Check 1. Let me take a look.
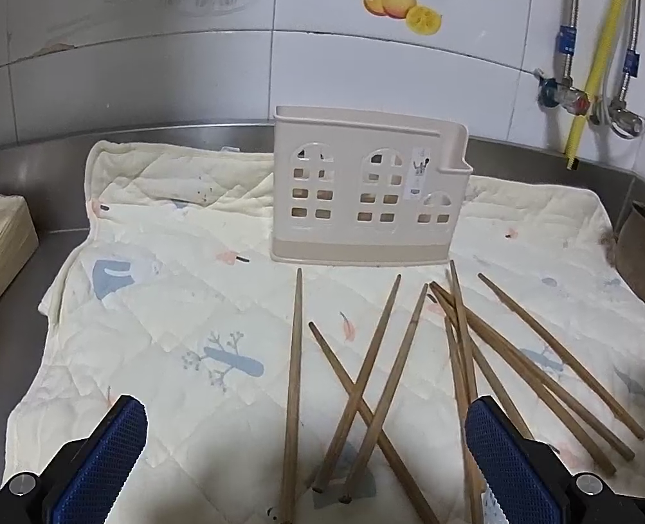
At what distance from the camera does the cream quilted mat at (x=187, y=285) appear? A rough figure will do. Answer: The depth is 13 inches.
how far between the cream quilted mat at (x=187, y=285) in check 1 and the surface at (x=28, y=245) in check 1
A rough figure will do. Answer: My estimate is 9 inches.
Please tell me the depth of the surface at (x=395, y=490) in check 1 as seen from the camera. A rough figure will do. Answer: About 8 inches.
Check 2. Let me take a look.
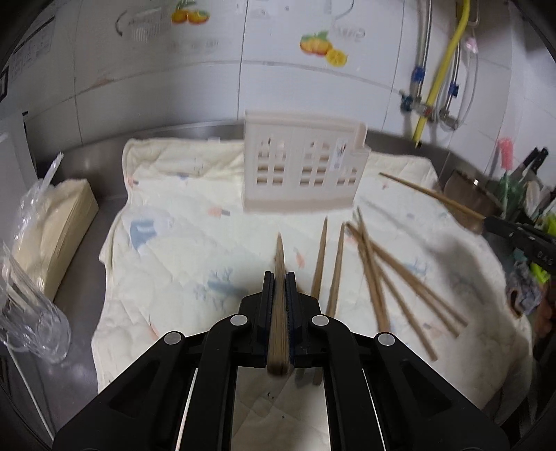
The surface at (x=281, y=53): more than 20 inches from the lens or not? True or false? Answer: False.
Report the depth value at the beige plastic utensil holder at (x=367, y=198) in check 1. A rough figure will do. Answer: The depth is 14 inches.
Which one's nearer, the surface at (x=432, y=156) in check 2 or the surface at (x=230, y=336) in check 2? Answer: The surface at (x=230, y=336) in check 2 is closest.
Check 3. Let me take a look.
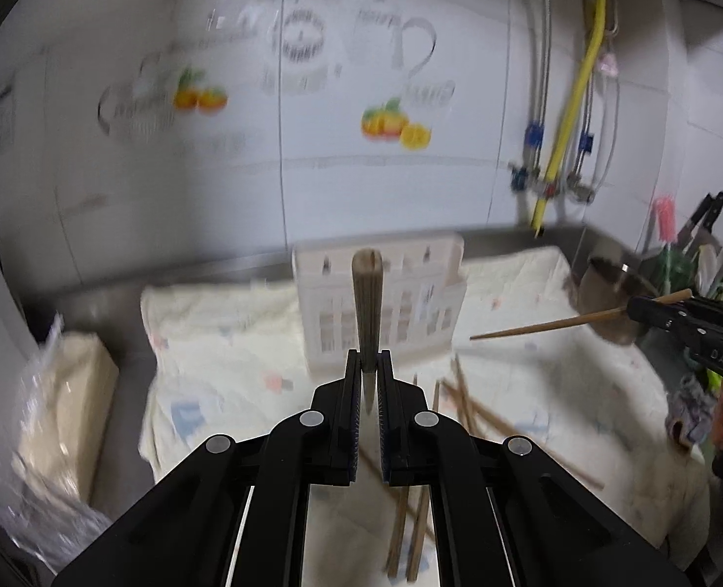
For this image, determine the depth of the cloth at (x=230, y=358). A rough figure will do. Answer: Estimated at 14 inches.
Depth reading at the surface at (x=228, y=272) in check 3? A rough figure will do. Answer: Roughly 14 inches.
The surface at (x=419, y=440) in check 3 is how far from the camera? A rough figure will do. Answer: 3 inches.
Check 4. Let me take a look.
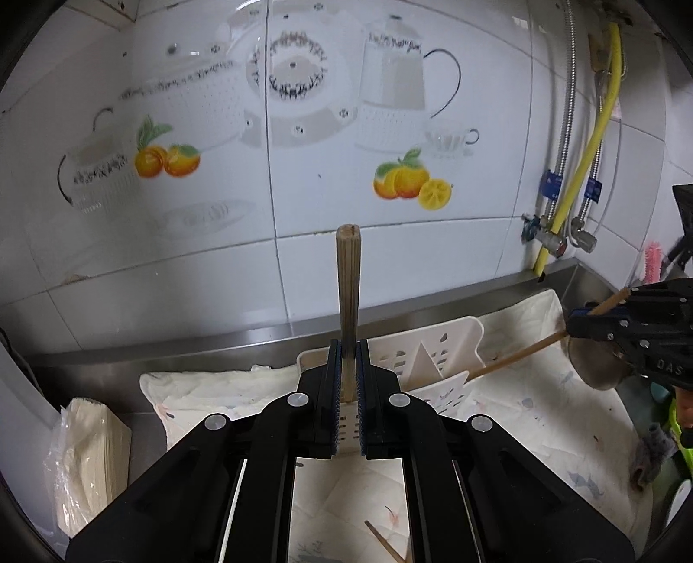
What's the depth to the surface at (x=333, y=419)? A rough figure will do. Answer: Approximately 3 inches.
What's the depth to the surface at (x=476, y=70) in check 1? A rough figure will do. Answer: It's about 17 inches away.
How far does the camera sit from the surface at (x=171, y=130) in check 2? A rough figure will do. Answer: It's 12 inches away.
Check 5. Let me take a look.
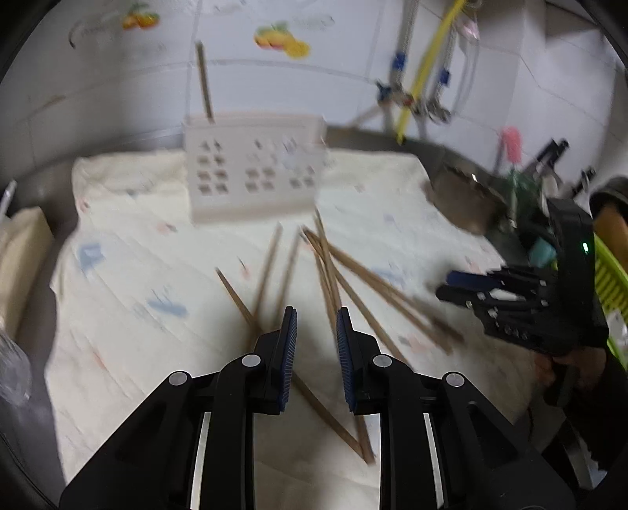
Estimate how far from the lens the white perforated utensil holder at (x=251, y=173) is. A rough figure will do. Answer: It's roughly 11 inches from the lens.
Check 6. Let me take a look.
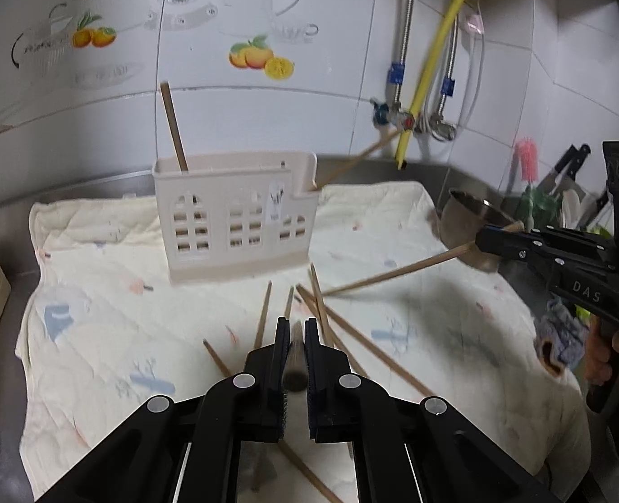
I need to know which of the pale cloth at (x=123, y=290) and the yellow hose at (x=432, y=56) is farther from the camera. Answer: The yellow hose is more distant.
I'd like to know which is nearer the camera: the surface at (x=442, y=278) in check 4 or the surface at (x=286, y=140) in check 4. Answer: The surface at (x=286, y=140) in check 4 is the nearer one.
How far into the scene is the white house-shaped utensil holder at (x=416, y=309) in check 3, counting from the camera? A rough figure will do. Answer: The white house-shaped utensil holder at (x=416, y=309) in check 3 sits about 13 inches away.
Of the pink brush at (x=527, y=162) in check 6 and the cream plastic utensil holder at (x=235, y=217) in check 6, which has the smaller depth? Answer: The cream plastic utensil holder is in front.
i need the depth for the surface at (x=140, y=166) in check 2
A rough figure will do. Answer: It's 12 inches away.
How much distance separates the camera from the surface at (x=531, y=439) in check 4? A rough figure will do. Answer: 10 inches, roughly.
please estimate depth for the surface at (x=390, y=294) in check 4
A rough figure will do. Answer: 13 inches.
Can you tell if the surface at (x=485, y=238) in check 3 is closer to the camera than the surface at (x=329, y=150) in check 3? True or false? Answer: False.
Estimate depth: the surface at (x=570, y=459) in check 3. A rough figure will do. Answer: Estimated at 9 inches.
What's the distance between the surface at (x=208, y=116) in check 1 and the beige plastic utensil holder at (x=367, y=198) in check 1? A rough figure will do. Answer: 8 inches
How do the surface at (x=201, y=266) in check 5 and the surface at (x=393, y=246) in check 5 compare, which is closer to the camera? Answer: Should be the surface at (x=201, y=266) in check 5.
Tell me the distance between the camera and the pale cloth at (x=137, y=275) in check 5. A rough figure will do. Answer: Its depth is about 9 inches.
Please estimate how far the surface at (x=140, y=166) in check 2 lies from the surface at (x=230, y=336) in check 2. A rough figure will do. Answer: Around 14 inches, point to point.
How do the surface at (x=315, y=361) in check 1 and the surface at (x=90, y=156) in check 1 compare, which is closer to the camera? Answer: It's the surface at (x=315, y=361) in check 1.
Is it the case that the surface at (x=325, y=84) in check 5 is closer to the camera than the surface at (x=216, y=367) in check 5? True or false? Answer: False.
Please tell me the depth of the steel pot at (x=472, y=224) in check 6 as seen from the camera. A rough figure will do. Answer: Roughly 16 inches.
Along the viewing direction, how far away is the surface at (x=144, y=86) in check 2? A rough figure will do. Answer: Somewhere near 10 inches.
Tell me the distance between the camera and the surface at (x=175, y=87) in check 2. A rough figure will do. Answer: 11 inches.
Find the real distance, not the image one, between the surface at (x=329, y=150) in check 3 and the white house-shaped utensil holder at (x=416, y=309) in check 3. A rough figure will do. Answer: roughly 8 inches
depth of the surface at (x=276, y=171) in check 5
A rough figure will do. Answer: Roughly 12 inches.
